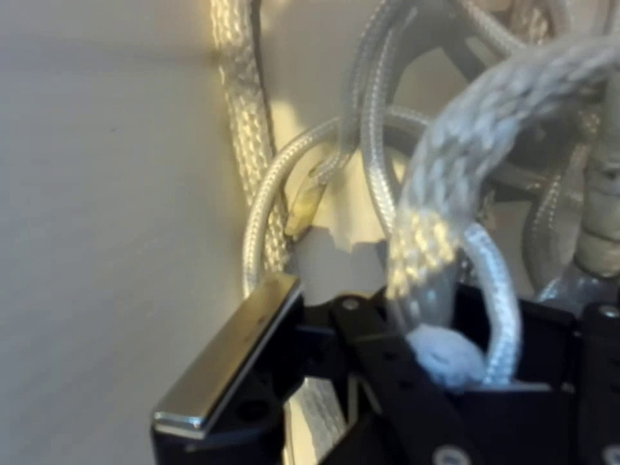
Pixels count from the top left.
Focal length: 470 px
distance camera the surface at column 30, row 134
Roughly 11.4 cm.
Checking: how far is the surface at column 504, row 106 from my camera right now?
Roughly 11.5 cm.
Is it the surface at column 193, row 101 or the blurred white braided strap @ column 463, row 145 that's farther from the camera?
The surface at column 193, row 101.
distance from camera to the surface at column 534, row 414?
Roughly 8.6 cm.
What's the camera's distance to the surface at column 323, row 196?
Roughly 17.8 cm.
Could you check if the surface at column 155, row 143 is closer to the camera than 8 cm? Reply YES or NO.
NO.
